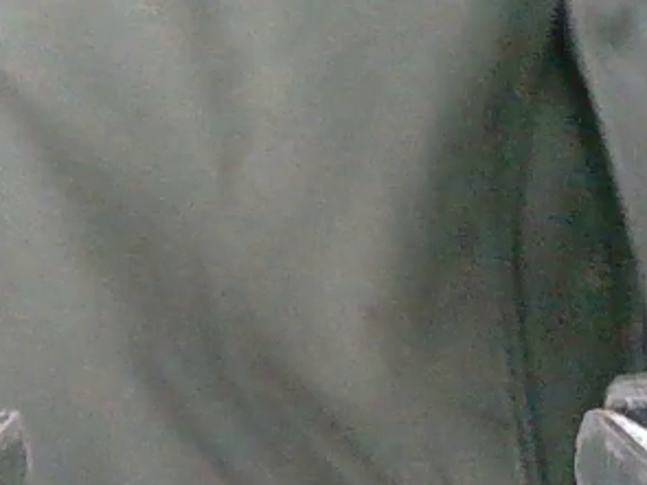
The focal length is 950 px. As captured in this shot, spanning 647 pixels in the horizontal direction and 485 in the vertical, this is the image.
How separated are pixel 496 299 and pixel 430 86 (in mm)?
60

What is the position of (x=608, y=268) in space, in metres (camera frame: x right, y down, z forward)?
(0.081, 0.008, 0.271)

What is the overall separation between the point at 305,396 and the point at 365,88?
3.24 inches

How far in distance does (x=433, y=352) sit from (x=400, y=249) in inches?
1.13

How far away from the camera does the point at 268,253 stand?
9.70 inches

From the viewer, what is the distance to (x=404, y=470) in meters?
0.250

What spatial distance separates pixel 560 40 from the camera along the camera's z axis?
26.2cm

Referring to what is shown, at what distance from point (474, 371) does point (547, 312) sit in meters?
0.028

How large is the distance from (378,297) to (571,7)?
94mm

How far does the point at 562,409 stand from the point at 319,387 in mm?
74

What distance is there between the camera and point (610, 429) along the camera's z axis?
5.38 inches

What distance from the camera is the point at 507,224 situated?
10.31 inches

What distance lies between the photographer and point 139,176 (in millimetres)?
246

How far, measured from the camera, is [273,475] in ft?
0.789

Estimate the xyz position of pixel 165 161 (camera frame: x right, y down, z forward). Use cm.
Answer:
(-4.1, -2.0, 24.6)

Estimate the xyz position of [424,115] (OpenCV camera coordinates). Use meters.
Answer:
(0.027, -0.033, 0.256)

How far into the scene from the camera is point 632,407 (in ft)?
0.605

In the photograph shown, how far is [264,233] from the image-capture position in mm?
247
